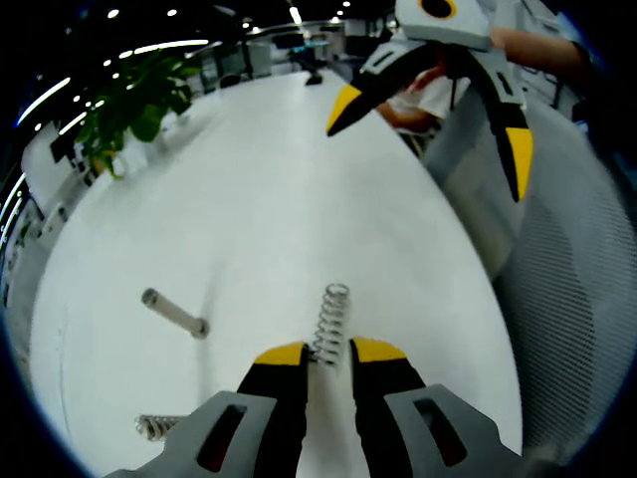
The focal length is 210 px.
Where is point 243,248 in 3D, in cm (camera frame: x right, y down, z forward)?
(-7.1, 0.4, 17.4)

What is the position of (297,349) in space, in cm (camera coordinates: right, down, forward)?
(-1.4, 5.2, 9.4)

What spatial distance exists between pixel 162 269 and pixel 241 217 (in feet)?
0.330

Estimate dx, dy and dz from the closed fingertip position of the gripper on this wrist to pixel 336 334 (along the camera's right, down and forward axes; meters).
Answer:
(0.004, -0.002, 0.009)

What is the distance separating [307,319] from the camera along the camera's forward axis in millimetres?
133

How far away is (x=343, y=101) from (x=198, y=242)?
187mm

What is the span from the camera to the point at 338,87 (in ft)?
1.926

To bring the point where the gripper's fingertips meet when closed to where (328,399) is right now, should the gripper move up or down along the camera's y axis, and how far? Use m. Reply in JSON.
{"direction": "down", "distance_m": 0.033}

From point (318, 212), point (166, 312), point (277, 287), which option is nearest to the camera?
point (166, 312)

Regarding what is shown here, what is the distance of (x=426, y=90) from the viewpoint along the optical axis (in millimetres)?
553

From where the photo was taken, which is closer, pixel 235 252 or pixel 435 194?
pixel 235 252

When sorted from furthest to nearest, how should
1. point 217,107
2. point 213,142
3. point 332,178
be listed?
1. point 217,107
2. point 213,142
3. point 332,178

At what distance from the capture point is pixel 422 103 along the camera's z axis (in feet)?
1.942

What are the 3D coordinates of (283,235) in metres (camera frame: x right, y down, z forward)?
(-0.036, -0.007, 0.179)

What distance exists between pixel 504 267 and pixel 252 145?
0.375m

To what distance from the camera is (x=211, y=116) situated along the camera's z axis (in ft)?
1.756

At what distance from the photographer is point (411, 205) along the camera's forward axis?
0.627ft

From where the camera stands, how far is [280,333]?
0.128 metres

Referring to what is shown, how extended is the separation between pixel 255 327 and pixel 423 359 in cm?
11.3

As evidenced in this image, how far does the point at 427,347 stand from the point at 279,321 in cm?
10.0

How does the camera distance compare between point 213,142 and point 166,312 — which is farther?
point 213,142

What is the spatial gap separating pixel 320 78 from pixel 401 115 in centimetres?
37.1

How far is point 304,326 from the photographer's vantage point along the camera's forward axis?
130mm

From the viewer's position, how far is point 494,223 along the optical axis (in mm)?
155

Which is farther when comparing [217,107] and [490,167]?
[217,107]

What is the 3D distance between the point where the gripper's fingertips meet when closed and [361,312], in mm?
30

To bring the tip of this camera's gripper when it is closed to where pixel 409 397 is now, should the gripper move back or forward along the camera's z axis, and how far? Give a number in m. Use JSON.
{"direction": "back", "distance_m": 0.065}
